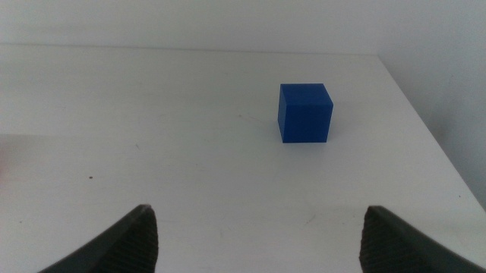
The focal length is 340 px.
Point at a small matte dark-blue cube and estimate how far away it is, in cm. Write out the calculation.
Location: (306, 105)
Edge pixels: (305, 83), (305, 142)
Size in pixels = 142 - 83 = 59 px
Actual size ≈ 6.9 cm
Distance from the camera = focal length * actual size / size in pixels = 340 * 6.9 / 59 = 39.8 cm
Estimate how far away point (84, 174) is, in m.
0.348
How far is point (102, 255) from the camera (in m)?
0.081
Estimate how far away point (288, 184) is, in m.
0.341
